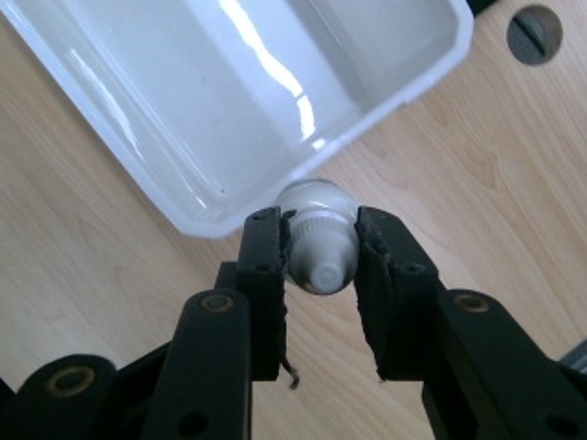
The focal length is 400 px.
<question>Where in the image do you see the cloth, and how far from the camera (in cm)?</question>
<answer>I can't find the cloth in this picture.</answer>
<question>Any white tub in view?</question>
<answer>yes</answer>
